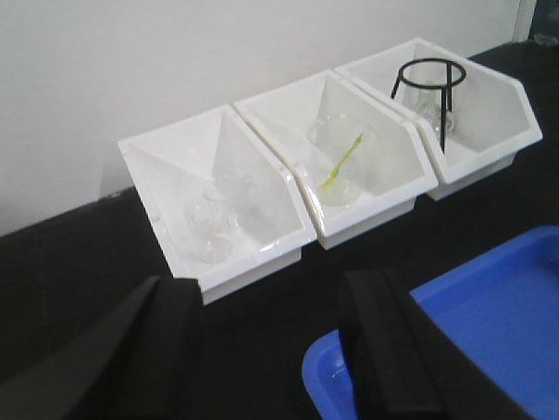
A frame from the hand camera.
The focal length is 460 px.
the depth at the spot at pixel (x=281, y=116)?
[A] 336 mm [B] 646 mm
[B]
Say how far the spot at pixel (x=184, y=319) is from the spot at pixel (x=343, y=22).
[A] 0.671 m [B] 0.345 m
[A]
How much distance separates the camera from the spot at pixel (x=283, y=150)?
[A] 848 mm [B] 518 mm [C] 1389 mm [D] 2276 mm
[B]
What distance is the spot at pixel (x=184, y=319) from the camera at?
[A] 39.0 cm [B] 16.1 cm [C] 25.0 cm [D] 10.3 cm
[D]
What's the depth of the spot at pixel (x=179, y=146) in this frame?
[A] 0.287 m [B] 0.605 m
[B]
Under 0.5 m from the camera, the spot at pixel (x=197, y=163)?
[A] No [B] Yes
[A]
